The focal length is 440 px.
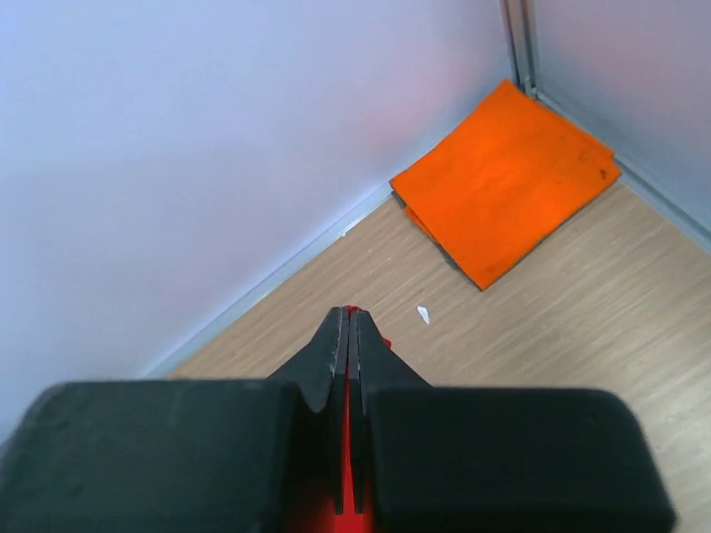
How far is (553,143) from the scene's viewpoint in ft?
1.86

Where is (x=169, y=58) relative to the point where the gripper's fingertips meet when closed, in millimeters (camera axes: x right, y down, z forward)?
(-178, -218, 266)

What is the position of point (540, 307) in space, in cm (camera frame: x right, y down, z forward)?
(22.7, 5.1, 53.7)

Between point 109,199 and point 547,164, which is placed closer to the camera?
point 109,199

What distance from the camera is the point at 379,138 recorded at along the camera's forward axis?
622mm

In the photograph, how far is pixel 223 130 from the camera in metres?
0.50

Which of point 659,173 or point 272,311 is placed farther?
point 272,311

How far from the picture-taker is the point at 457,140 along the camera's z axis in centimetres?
63.1

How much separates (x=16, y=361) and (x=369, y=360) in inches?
28.70

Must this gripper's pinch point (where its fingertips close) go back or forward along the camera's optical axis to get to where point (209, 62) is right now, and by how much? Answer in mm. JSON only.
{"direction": "forward", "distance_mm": 286}

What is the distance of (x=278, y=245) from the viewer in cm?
69.6

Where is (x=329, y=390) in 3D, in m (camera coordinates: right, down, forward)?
(-0.005, 0.023, 0.079)

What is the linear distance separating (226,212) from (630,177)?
1.727 ft

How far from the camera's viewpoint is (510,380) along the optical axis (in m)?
0.52

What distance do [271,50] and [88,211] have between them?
27.7 centimetres

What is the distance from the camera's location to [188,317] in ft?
2.38

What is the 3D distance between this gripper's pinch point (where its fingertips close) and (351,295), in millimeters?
509

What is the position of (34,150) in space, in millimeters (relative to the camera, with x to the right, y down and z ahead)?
(-316, -113, 421)

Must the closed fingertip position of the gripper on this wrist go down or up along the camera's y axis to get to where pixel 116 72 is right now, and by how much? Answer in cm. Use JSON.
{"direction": "up", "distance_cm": 19.9}

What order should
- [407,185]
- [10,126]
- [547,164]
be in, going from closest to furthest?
[10,126], [547,164], [407,185]

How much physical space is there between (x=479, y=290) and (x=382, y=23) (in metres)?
0.35

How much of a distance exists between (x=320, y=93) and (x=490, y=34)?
0.25m

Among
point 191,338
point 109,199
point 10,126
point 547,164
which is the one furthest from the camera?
point 191,338

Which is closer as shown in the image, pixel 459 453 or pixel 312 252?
pixel 459 453

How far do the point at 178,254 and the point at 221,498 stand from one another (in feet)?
2.07

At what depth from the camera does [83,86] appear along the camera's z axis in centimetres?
39.9

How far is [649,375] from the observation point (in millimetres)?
464
